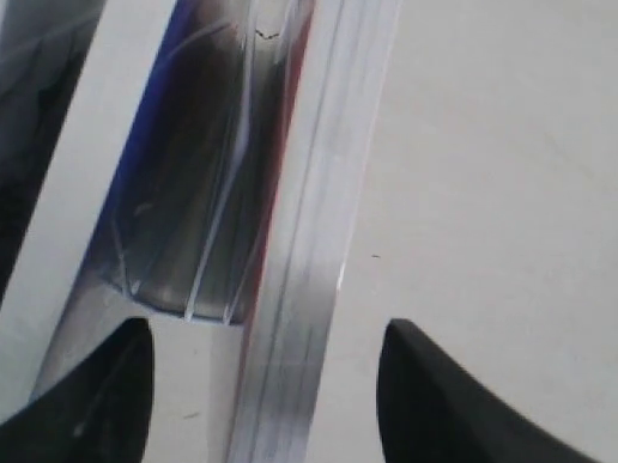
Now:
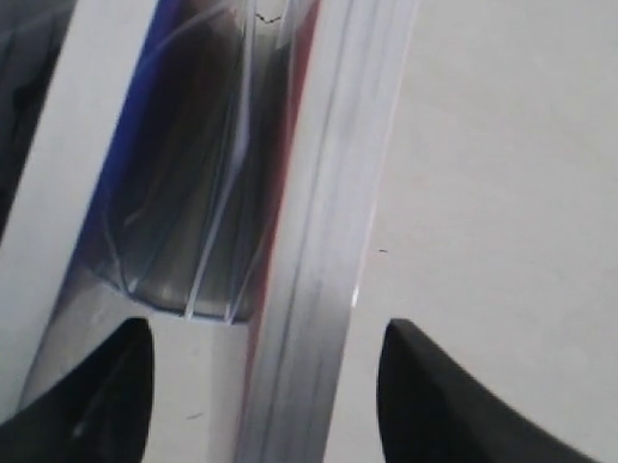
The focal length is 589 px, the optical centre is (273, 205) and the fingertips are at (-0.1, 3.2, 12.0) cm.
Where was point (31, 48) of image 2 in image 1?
[54, 55]
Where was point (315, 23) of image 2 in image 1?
[307, 28]
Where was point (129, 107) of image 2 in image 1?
[144, 108]
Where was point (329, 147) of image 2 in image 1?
[318, 152]
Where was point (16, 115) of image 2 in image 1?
[40, 114]
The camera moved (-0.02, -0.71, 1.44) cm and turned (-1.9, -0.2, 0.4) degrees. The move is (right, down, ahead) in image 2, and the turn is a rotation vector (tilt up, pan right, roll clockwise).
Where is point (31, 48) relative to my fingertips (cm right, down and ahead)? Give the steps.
Match in image 1: (54, 55)
Lens distortion: small
With the camera's turn undone = (54, 55) rotated by (1.9, 0.2, -0.4) degrees = (53, 36)
Disparity in x = 53 - 31 = 22 px
Pixels from centre = 53 - 273 = -220 px
Depth = (focal length * move right - pixels from centre * move ahead) / disparity = (589 * (-0.02) - (-220) * 1.44) / 22 = (-11.78 - (-316.8)) / 22 = 305.02 / 22 = 13.9 cm
Right of the camera = (x - centre x) * depth / focal length = (31 - 273) * 13.9 / 589 = -5.7 cm
Down from the camera = (y - centre y) * depth / focal length = (48 - 205) * 13.9 / 589 = -3.7 cm
Offset = (right, down, depth) - fingertips = (-5.7, -3.7, 13.9) - (-0.1, 3.2, 12.0) = (-5.6, -6.9, 1.9) cm
Between the fingers? no
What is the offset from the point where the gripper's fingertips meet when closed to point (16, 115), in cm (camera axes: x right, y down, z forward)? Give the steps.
Match in image 1: (40, 114)
Lens distortion: small
With the camera's turn undone = (40, 114) rotated by (1.9, 0.2, -0.4) degrees = (40, 96)
Disparity in x = 40 - 16 = 24 px
Pixels from centre = 40 - 273 = -233 px
Depth = (focal length * move right - pixels from centre * move ahead) / disparity = (589 * (-0.02) - (-233) * 1.44) / 24 = (-11.78 - (-335.52)) / 24 = 323.74 / 24 = 13.5 cm
Right of the camera = (x - centre x) * depth / focal length = (16 - 273) * 13.5 / 589 = -5.9 cm
Down from the camera = (y - centre y) * depth / focal length = (115 - 205) * 13.5 / 589 = -2.1 cm
Offset = (right, down, depth) - fingertips = (-5.9, -2.1, 13.5) - (-0.1, 3.2, 12.0) = (-5.8, -5.3, 1.5) cm
Between the fingers? no
